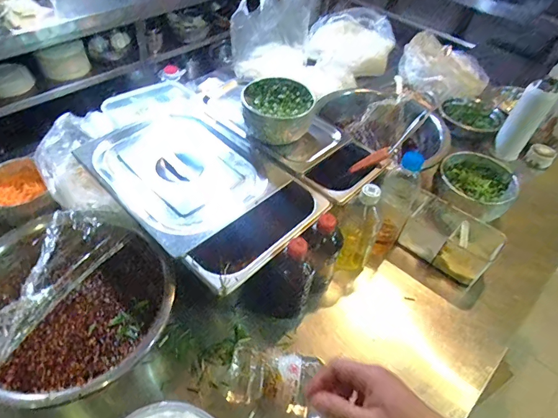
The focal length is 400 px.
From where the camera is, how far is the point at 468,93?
3.798 feet

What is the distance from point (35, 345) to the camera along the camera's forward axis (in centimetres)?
54.7

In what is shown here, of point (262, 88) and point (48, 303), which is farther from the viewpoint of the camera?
point (262, 88)

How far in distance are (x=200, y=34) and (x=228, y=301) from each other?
2.028 m

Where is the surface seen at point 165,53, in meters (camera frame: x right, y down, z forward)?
(-0.646, -0.882, 2.210)

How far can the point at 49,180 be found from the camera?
2.595 ft

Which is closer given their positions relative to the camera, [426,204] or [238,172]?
[238,172]

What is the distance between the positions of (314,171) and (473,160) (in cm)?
34.1

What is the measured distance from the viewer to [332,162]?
900 mm

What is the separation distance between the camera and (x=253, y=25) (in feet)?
4.365

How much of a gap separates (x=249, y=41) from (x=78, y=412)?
1.194 m

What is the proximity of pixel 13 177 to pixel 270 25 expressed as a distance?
3.073 feet

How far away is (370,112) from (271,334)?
1.844 feet

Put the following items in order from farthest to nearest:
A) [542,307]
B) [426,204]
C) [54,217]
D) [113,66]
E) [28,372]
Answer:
[113,66]
[542,307]
[426,204]
[54,217]
[28,372]

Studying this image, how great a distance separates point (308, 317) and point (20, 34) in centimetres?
175.5

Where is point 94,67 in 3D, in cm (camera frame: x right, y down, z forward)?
(-94.6, -72.5, 196.6)

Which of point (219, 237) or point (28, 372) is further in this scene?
point (219, 237)

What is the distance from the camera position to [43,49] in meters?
1.756

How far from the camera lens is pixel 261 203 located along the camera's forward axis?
2.133 feet

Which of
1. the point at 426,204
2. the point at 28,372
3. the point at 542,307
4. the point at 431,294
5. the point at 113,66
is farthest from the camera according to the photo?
the point at 113,66

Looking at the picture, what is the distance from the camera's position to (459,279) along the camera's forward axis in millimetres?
776

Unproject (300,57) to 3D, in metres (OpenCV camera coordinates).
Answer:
(0.071, -0.533, 1.418)

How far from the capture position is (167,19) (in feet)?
6.878
